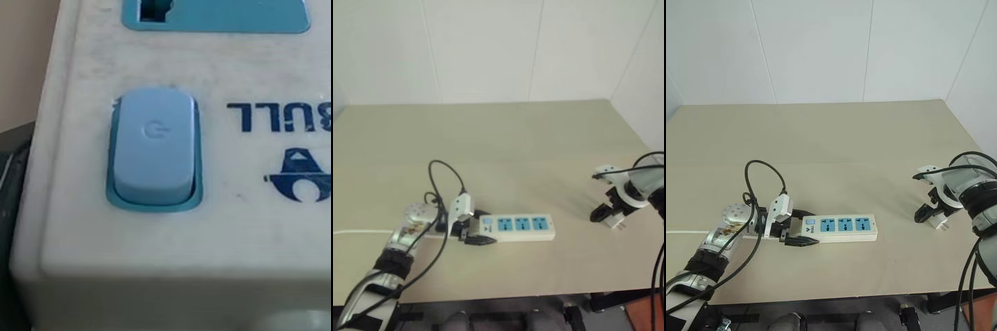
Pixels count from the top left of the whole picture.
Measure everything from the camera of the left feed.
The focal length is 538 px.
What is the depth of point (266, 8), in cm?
9.7
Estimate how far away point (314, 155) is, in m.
0.076
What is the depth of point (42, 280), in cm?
6.6
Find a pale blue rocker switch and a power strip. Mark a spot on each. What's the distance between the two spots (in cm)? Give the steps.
Pale blue rocker switch: pixel (155, 147), depth ≈ 7.3 cm
Power strip: pixel (225, 68), depth ≈ 8.7 cm
Difference across the image ≈ 1.6 cm
Depth difference = 8.7 − 7.3 = 1.4 cm
Straight-line distance = √(difference across the image² + depth difference²) = √(1.6² + 1.4²) = 2.1 cm
